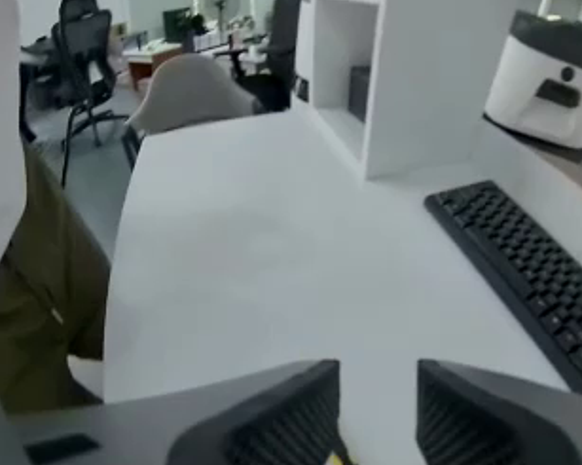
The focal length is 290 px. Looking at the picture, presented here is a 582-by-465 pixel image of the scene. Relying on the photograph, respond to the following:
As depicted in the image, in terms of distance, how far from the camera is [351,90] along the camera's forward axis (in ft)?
1.766

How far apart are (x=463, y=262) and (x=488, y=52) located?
0.314 meters

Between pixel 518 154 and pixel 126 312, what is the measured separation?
56.8 cm

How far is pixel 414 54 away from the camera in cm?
29.7

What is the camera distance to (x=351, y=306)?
281 millimetres

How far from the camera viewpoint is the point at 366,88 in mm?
477

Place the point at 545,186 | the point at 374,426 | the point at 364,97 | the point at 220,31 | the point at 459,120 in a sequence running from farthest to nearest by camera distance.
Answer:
the point at 220,31, the point at 364,97, the point at 459,120, the point at 545,186, the point at 374,426

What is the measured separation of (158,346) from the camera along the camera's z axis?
0.273 metres

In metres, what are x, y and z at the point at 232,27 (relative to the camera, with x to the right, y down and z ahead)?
(-1.126, -3.243, 4.159)

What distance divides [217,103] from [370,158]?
93.6 centimetres

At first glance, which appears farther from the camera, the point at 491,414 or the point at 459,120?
the point at 459,120

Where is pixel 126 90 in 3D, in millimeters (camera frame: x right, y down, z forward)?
(-2128, -1682, 3314)

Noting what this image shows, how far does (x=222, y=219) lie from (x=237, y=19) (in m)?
5.210

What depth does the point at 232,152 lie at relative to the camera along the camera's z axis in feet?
1.650

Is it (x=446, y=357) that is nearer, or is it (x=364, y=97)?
(x=446, y=357)

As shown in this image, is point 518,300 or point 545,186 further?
point 545,186

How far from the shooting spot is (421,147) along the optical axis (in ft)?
1.336

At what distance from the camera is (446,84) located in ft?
1.094

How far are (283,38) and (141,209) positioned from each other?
1489mm

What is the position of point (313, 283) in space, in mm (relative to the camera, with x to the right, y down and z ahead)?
(23, 55, 305)

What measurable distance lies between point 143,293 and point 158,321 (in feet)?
0.143

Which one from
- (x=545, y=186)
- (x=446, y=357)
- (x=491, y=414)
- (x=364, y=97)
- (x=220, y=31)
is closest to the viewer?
(x=491, y=414)

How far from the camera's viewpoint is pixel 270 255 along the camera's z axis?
0.338 metres
